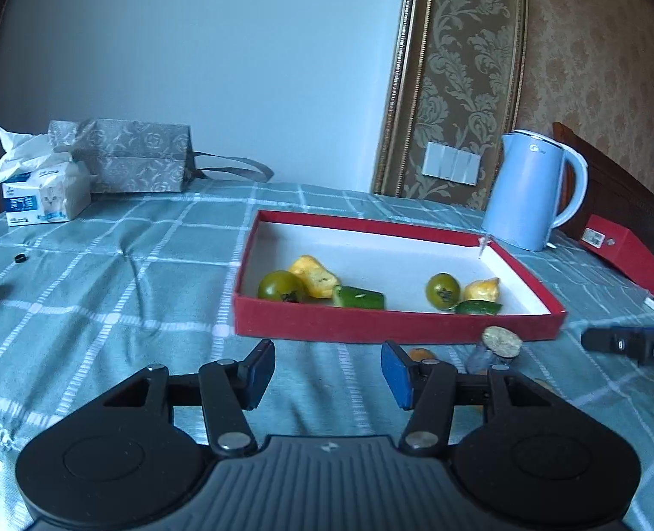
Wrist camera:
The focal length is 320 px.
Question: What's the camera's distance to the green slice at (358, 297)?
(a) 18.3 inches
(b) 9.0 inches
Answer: b

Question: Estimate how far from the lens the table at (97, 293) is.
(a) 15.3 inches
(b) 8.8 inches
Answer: b

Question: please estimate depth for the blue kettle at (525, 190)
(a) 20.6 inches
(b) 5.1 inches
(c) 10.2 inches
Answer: a

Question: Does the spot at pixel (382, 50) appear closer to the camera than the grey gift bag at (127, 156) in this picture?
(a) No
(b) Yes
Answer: a

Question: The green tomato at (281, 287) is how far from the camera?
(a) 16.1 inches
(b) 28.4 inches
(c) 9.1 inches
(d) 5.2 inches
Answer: c

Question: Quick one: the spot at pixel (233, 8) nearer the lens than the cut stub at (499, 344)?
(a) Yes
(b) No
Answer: b

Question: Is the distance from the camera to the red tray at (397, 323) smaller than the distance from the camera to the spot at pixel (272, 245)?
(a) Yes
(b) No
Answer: a

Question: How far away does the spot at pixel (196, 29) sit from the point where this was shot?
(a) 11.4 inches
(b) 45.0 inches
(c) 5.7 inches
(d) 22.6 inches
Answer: d

